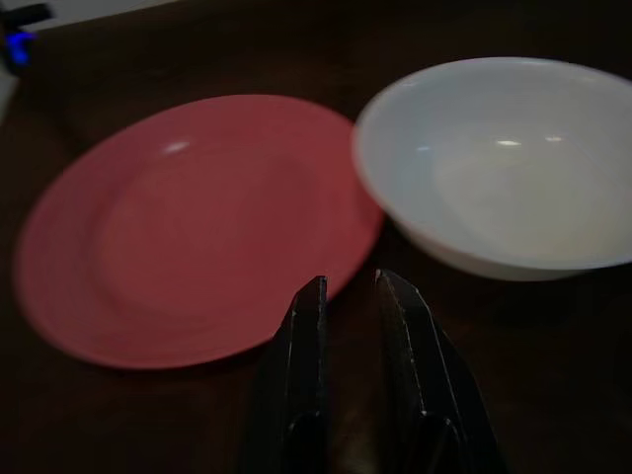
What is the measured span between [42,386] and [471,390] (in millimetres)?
188

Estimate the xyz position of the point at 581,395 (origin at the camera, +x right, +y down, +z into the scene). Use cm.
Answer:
(10.2, 6.3, 15.4)

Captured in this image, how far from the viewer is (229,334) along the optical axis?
174 mm

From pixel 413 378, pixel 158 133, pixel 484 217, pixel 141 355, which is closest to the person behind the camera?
pixel 413 378

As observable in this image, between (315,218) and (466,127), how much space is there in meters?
0.105

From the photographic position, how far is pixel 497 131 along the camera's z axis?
0.234m

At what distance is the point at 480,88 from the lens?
0.235m

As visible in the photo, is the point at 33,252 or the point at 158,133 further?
the point at 158,133

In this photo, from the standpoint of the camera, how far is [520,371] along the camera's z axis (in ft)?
0.530

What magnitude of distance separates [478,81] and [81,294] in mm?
247

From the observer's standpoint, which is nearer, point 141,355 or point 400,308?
point 400,308

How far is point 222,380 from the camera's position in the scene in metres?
0.172

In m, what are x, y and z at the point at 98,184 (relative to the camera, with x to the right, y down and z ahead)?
(-0.139, -0.032, 0.253)

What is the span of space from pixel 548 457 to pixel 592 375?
0.040 m

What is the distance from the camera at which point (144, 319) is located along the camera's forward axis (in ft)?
0.626

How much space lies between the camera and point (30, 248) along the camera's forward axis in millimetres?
215

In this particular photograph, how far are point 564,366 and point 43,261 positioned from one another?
0.831 feet

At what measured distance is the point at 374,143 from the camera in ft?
0.667

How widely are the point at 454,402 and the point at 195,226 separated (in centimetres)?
19.2

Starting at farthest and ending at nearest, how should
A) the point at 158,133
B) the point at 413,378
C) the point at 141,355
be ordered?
the point at 158,133
the point at 141,355
the point at 413,378

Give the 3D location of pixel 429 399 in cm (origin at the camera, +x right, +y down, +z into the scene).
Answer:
(1.8, 2.7, 6.6)

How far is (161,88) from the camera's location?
1.147 ft

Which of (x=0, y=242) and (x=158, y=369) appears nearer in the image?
(x=158, y=369)
